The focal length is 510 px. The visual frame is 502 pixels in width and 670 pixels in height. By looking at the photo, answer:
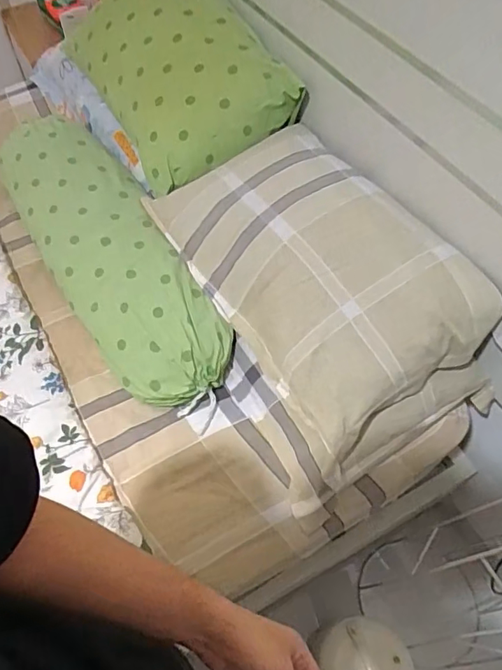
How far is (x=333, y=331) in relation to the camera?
80.9 centimetres

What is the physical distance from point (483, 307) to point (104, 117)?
97.2 cm

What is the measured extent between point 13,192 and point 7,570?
0.986 meters

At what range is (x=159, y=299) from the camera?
94.6 cm

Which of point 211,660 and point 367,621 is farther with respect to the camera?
point 367,621

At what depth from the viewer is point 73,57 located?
1.256 meters

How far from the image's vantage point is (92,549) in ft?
1.390

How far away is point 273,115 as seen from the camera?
1050 millimetres

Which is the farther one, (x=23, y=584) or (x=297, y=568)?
(x=297, y=568)

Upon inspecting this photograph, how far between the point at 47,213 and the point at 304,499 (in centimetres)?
80.2

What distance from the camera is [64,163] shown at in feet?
3.643

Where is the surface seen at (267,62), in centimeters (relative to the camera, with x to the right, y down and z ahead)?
(3.1, -54.1, 102.0)

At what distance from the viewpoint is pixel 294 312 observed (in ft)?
2.840

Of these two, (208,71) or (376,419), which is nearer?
(376,419)

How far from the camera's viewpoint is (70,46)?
1285 millimetres

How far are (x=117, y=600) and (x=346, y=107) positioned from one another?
1.010m

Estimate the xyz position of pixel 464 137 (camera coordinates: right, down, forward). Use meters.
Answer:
(0.421, -0.390, 1.038)

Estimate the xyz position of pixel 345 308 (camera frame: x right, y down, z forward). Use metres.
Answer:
(0.147, -0.042, 0.806)

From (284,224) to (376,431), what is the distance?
1.282ft

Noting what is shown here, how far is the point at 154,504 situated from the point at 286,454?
24.7 cm

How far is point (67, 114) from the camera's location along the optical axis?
4.394 feet

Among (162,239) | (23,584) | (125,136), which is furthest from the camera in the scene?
(125,136)

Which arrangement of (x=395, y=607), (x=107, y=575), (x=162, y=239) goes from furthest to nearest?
1. (x=395, y=607)
2. (x=162, y=239)
3. (x=107, y=575)
